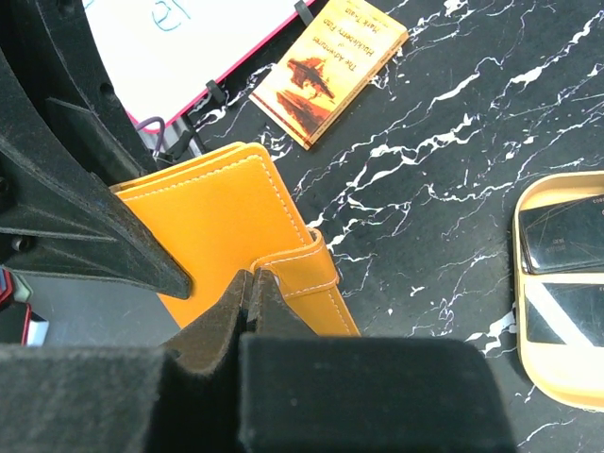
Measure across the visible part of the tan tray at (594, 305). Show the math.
Physical size ~ 19.1 cm
Edges: (589, 172), (599, 409)
Apparent size = sqrt((599 - 589)**2 + (409 - 172)**2) = 237 px
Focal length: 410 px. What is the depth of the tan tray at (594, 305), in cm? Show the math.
Distance from the camera = focal length * physical size / apparent size = 410 * 19.1 / 237 = 33.0 cm
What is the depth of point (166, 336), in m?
0.551
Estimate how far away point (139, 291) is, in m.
0.587
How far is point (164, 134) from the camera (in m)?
0.589
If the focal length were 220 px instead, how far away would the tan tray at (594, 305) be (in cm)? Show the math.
Distance from the camera = focal length * physical size / apparent size = 220 * 19.1 / 237 = 17.7 cm
